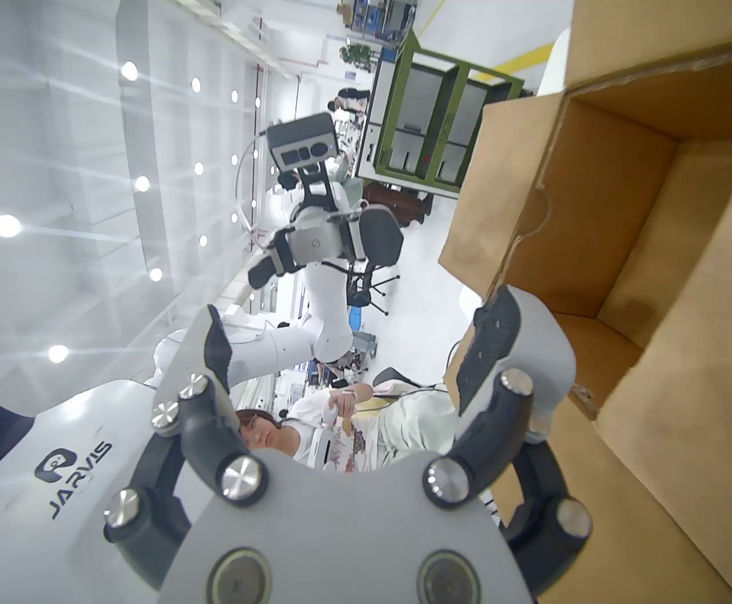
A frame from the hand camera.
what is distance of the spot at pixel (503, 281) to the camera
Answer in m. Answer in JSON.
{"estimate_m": 0.32}
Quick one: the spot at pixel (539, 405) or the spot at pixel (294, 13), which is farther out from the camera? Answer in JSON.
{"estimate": "spot at pixel (294, 13)"}
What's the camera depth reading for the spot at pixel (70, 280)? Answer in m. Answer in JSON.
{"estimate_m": 3.30}
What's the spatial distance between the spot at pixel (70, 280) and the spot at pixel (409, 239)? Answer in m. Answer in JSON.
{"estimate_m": 4.35}
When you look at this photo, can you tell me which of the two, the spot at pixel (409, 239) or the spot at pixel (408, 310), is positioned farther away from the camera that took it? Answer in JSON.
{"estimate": "spot at pixel (409, 239)"}
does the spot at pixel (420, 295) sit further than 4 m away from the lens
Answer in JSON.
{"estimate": false}
